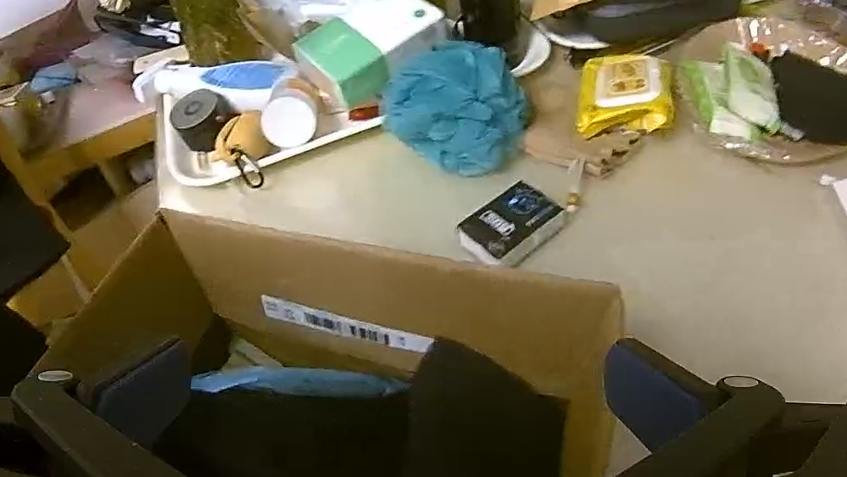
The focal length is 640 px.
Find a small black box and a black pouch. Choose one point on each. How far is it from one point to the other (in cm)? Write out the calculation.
Small black box: at (509, 232), depth ≈ 48.3 cm
Black pouch: at (829, 101), depth ≈ 48.1 cm
Difference across the image ≈ 32.8 cm
Depth difference = 48.3 - 48.1 = 0.2 cm
Straight-line distance = sqrt(difference across the image^2 + depth difference^2) = sqrt(32.8^2 + 0.2^2) = 32.8 cm
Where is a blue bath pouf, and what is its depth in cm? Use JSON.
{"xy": [460, 109], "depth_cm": 53.2}
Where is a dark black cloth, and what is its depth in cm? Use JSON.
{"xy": [477, 415], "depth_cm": 29.6}
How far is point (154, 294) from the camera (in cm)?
34.9
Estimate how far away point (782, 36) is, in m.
0.607
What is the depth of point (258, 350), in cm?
40.4
